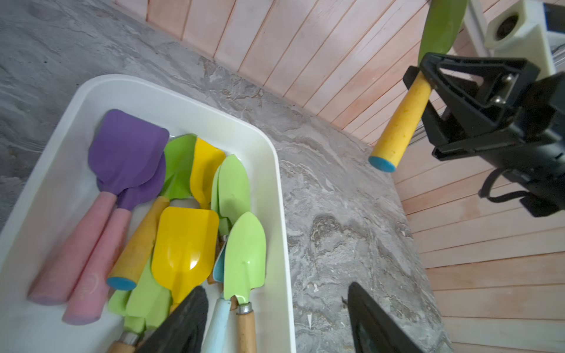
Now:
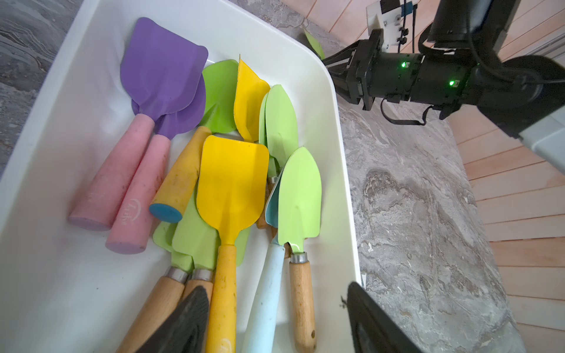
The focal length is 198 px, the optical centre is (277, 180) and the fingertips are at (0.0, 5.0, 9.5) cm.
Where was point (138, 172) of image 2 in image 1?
[98, 246]
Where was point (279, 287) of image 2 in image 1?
[223, 339]
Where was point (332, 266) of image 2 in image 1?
[274, 314]
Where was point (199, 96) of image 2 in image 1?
[159, 169]
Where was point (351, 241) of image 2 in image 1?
[287, 293]
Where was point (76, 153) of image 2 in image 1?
[42, 238]
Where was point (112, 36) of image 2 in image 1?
[85, 127]
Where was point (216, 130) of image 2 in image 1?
[174, 197]
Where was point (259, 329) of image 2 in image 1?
out of view
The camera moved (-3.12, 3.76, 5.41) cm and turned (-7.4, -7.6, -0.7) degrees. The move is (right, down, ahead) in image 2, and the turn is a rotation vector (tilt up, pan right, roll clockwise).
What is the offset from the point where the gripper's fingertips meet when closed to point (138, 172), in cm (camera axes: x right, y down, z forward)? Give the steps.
In image 1: (98, 246)
Lens distortion: small, but non-square pixels can throw off triangulation
Depth ≈ 16.4 cm
Right of the camera = (x - centre x) * depth / focal length = (138 - 277) * 16.4 / 198 = -11.5 cm
Down from the camera = (y - centre y) * depth / focal length = (172 - 180) * 16.4 / 198 = -0.7 cm
From the fingertips = (right, down, depth) - fingertips = (-11.5, -0.7, 16.4) - (0.0, 5.0, 9.5) = (-11.5, -5.7, 6.9) cm
If I closed now, would that point be between the fingertips? no
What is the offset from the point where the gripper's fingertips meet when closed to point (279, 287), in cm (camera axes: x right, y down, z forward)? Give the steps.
In image 1: (223, 339)
Lens distortion: small
Without the rotation = (223, 339) rotated by (7.4, 7.6, 0.7) degrees = (252, 297)
Disparity in x = 252 - 279 = -27 px
Pixels from centre = 252 - 277 = -25 px
Depth = (focal length * move right - pixels from centre * move ahead) / disparity = (198 * (-3.12) - (-25) * 5.41) / (-27) = (-617.76 - (-135.25)) / (-27) = -482.51 / (-27) = 17.9 cm
Right of the camera ≈ 0.2 cm
Down from the camera ≈ 9.0 cm
From the fingertips = (right, down, depth) - fingertips = (0.2, 9.0, 17.9) - (0.0, 5.0, 9.5) = (0.2, 4.0, 8.4) cm
If I closed now, would that point be between the fingertips? no
